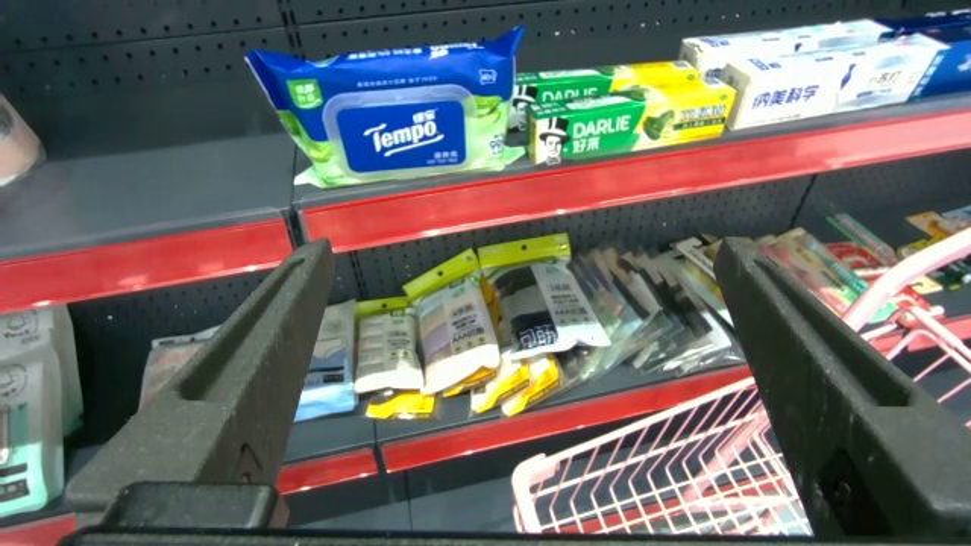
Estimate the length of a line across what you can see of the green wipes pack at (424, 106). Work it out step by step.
Actual span ≈ 17.8 cm
Endpoints: (280, 119), (509, 99)
Apparent span = √((509 − 280)² + (119 − 99)²) = 230 px
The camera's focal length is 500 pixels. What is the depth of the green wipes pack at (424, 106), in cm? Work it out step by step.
Distance from the camera = focal length × actual span ÷ apparent span = 500 × 17.8 ÷ 230 = 38.7 cm
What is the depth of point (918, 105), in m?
0.51
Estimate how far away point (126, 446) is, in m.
0.07
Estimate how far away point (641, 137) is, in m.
0.45
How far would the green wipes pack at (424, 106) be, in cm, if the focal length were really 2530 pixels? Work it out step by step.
Distance from the camera = focal length × actual span ÷ apparent span = 2530 × 17.8 ÷ 230 = 195.8 cm
